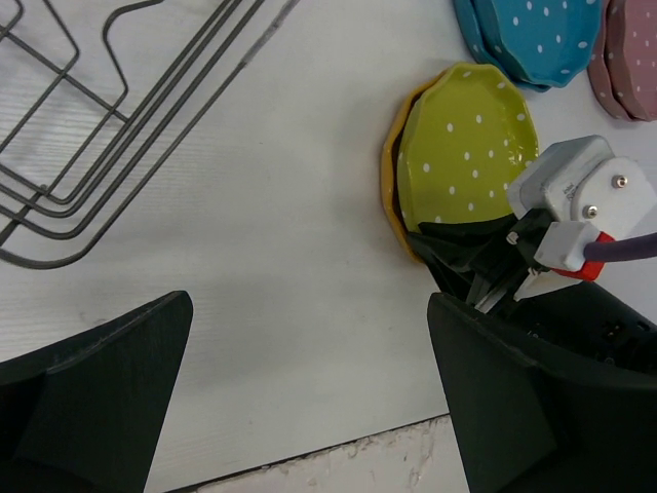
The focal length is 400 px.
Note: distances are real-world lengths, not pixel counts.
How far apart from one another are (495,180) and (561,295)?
203 millimetres

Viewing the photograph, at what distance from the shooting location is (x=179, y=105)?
27.2cm

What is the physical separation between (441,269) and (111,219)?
23.2 cm

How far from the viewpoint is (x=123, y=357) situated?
0.100 meters

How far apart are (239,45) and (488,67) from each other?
0.692ft

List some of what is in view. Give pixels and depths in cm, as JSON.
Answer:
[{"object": "yellow-green plate", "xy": [467, 144], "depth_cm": 36.6}]

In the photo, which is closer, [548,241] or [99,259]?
[548,241]

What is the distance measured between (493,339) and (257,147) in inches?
9.70

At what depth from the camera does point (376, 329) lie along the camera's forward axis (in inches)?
14.81

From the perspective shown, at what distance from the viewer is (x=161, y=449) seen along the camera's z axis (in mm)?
297

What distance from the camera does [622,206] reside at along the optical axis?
0.164 m

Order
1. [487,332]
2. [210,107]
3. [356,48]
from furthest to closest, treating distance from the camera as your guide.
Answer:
1. [356,48]
2. [210,107]
3. [487,332]

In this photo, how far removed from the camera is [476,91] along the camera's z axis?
358 millimetres

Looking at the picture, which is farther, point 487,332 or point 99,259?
point 99,259

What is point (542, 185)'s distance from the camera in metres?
0.164

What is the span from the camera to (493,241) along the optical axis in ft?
0.721

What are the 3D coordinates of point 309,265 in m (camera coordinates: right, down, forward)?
(-0.012, 0.010, 0.335)

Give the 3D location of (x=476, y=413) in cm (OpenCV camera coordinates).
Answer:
(4.0, 4.2, 10.4)
